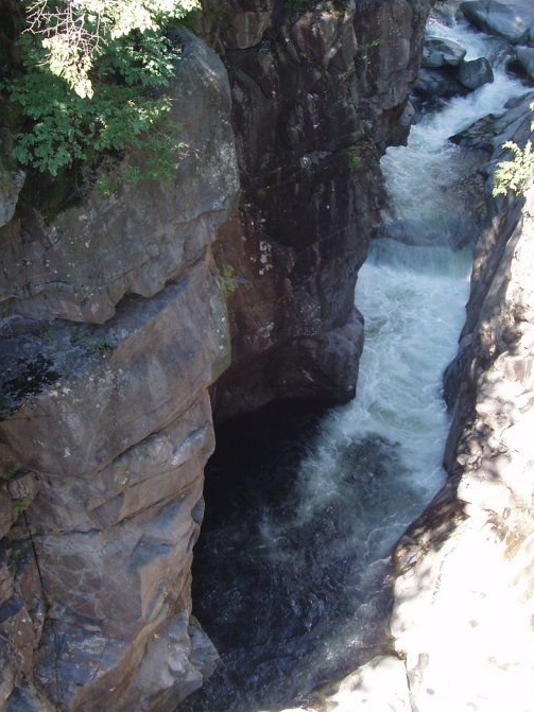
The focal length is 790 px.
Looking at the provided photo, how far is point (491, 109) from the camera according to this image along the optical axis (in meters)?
22.7

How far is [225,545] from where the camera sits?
14682 mm

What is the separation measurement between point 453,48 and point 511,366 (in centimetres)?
1364

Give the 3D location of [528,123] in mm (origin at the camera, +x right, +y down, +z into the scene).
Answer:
(6143, -5467, 18393)

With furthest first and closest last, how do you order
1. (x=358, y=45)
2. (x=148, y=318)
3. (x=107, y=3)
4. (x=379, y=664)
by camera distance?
(x=358, y=45), (x=379, y=664), (x=148, y=318), (x=107, y=3)

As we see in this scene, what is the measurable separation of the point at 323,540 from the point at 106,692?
5090mm

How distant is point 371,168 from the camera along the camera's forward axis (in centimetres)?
1561

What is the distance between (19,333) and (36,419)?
100 cm

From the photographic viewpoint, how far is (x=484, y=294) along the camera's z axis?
16519 mm

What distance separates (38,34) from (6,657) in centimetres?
698

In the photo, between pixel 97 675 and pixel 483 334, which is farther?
pixel 483 334

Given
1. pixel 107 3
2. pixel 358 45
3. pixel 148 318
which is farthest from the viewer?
pixel 358 45

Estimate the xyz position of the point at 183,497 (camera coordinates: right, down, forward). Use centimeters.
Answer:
(-119, 201, 1136)

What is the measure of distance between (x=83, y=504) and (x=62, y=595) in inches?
54.3

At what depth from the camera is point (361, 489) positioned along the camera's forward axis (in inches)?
608

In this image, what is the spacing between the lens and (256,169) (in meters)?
14.1

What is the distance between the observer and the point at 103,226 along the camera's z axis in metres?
8.97

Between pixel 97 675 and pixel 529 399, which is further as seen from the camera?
pixel 529 399

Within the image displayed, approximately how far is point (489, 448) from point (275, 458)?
15.8 feet

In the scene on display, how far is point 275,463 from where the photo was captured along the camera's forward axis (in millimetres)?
16262

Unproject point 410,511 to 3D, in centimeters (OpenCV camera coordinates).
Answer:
(270, 293, 1492)

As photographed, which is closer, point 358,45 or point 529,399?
point 529,399

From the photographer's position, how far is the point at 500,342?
14.5m
